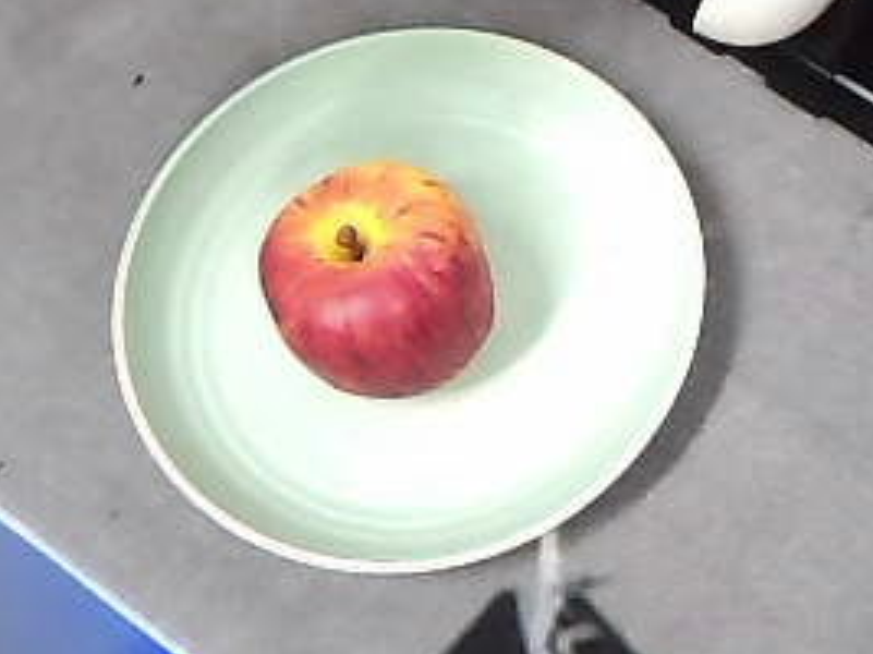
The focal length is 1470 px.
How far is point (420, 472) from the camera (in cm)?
48.6
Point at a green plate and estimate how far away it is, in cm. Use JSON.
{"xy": [446, 479], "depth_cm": 48.4}
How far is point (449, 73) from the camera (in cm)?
53.0
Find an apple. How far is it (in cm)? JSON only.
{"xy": [374, 259], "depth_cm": 44.7}
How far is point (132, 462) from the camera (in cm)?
50.1
